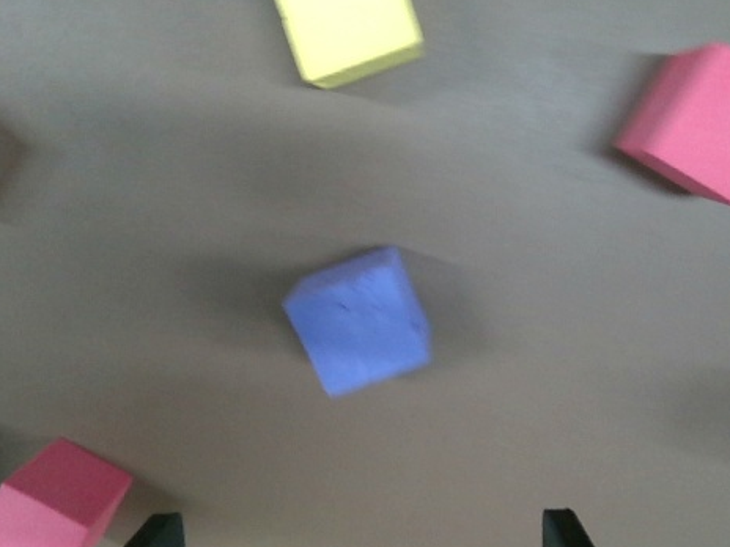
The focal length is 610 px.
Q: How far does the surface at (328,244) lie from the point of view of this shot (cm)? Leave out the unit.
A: 38.3
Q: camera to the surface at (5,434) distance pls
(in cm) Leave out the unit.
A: 43.9
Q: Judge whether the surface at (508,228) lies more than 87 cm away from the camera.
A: Nope.
